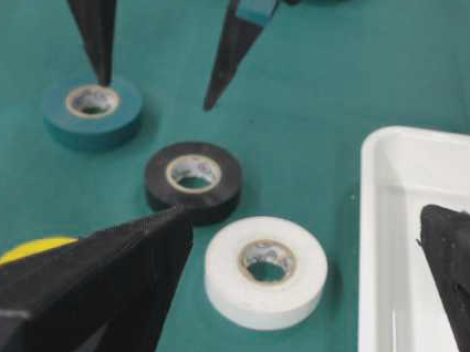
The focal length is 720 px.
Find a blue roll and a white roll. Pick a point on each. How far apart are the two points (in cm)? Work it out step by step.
Blue roll: pixel (89, 116), depth ≈ 51.6 cm
White roll: pixel (256, 304), depth ≈ 42.3 cm
Offset across the image ≈ 17.7 cm
Depth offset = 51.6 − 42.3 = 9.3 cm
Straight-line distance = √(offset across the image² + depth offset²) = √(17.7² + 9.3²) = 20.0 cm
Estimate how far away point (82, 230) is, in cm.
46.4
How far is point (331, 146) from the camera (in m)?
0.559
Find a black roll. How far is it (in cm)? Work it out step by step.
Location: (211, 199)
Edges: (145, 183), (241, 183)
Span in pixels = 241 − 145 = 96 px
Actual span ≈ 6.4 cm
Depth = focal length × actual span ÷ span in pixels = 720 × 6.4 ÷ 96 = 48.0 cm
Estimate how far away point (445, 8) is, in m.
0.743
